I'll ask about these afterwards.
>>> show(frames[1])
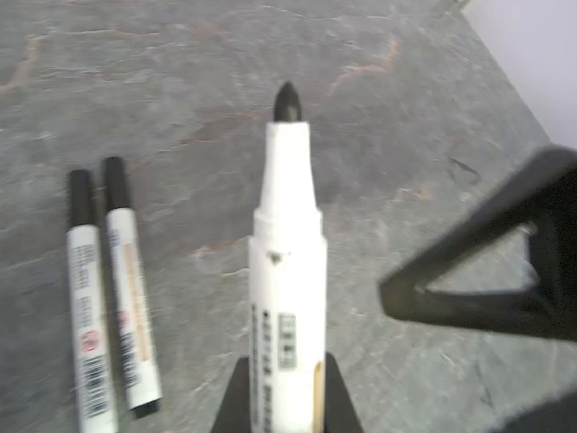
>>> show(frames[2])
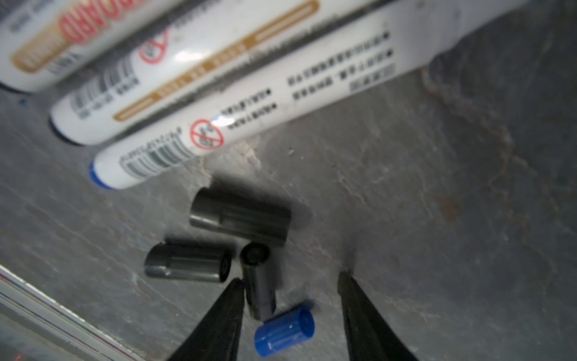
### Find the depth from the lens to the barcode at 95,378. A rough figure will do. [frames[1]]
174 mm

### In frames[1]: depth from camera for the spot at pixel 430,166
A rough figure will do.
367 mm

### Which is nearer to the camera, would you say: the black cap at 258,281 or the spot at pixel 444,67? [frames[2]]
the spot at pixel 444,67

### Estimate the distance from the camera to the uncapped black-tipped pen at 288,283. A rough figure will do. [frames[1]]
58 mm

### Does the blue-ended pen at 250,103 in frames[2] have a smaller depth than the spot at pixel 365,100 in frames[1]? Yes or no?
yes

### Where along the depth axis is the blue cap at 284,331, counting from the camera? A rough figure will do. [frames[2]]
100 mm

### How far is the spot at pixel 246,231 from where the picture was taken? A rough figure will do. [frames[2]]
74 mm

